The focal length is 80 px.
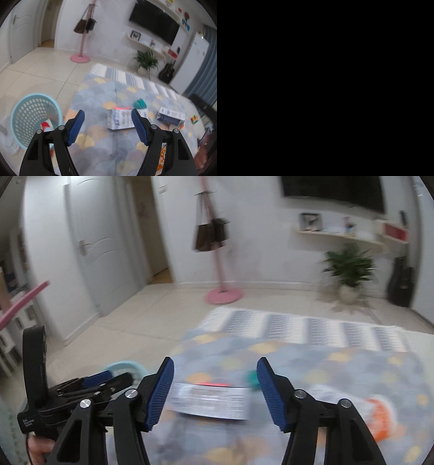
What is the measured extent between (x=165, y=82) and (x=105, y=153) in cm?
220.2

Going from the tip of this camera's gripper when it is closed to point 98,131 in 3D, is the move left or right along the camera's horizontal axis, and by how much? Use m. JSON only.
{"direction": "left", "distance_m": 0.026}

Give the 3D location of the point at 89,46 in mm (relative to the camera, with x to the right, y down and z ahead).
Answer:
(-363, -829, 1420)

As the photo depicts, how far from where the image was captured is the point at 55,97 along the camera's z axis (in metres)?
0.670

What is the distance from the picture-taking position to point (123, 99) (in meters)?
0.328

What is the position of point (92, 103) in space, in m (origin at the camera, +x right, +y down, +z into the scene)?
(-0.055, 0.047, 0.271)

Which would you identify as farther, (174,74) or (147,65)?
(174,74)

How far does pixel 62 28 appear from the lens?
1.119m

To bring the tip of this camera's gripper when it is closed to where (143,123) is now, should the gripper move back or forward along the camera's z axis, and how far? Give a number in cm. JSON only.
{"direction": "back", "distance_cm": 5.1}

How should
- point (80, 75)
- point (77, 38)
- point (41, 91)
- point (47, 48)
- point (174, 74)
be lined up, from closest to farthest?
point (41, 91), point (80, 75), point (77, 38), point (47, 48), point (174, 74)

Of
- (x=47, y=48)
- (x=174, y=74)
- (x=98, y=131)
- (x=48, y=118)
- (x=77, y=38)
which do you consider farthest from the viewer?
(x=174, y=74)

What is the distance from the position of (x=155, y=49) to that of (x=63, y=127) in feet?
5.960

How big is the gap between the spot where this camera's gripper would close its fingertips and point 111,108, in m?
0.153

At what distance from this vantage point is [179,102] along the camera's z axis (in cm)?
47.9

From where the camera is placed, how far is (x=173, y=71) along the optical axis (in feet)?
5.182

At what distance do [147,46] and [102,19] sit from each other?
3.157 feet

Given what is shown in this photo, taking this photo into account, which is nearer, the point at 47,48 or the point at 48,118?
the point at 48,118

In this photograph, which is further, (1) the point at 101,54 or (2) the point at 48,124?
(1) the point at 101,54

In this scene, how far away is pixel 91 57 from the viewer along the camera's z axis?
154.5cm

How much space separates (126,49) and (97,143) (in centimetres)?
162.6

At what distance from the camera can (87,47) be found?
1.433 m

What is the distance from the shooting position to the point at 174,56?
1335mm

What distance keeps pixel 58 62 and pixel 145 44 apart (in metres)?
1.575

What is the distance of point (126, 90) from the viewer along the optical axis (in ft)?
1.251

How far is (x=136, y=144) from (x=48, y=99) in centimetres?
37.9

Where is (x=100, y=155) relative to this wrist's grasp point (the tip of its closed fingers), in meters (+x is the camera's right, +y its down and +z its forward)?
(-0.020, 0.128, 0.027)

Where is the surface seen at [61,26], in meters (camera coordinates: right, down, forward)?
(-0.909, -1.235, 1.073)
